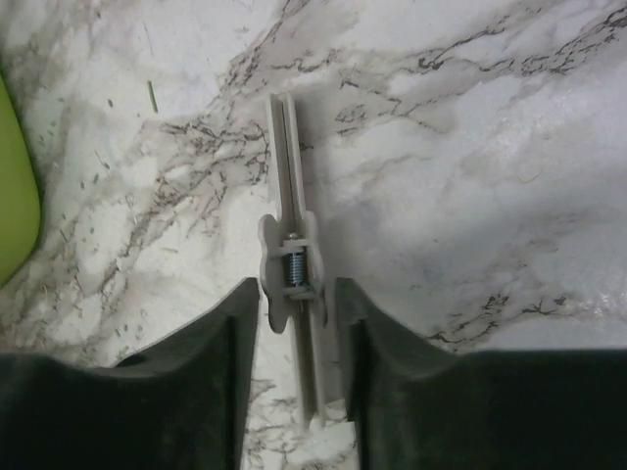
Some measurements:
Query: How distant is the point at <50, 47> from the flat sealing clip at <292, 235>? Report lengths in centimetres. A rough figure will do. Leave out the unit.
Result: 23
Query: Camera-to-flat sealing clip at <292, 235> range? Report lengths in centimetres. A rough figure will do. Leave out the unit.
Result: 16
Query: Depth of the point at <95, 95> from the viewer? Report lengths in centimetres. A rough figure will do. Leave out the unit.
Result: 24
Query: what is distance between the point at <197, 132> and the point at <295, 355>
Report lengths in centimetres. A rough figure will do. Leave out the unit.
Result: 13
Query: Which one is more distant from the lens: the point at <214, 400> or the point at <197, 132>?
Result: point at <197, 132>
Query: Range to the point at <295, 355>? Report lengths in centimetres. A rough figure will do. Leave out the unit.
Result: 18
Query: What's the camera depth reading for the point at <353, 193>? Report lengths in centimetres. A rough figure will do. Leave out the unit.
Result: 17
Query: I'd like to know the distance between the point at <295, 330> and the point at <214, 400>. Report lengths in centimetres. A rough figure will do. Leave out the unit.
Result: 10
